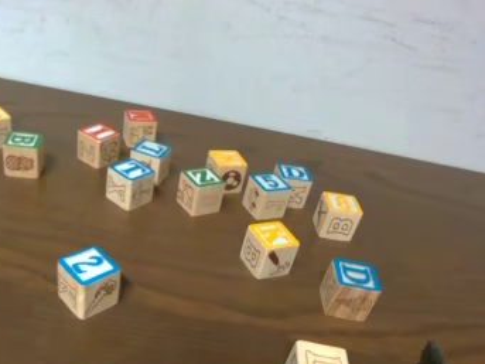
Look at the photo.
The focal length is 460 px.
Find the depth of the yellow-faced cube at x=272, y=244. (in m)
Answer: Roughly 0.336 m from the viewpoint.
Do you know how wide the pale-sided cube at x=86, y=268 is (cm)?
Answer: Somewhere near 4.5 cm.
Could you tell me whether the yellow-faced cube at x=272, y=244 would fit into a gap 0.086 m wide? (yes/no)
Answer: Yes.
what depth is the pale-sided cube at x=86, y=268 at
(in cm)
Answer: 28.6 cm, roughly.
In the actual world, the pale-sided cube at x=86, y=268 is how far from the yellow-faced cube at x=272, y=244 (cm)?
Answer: Looks like 13.6 cm.
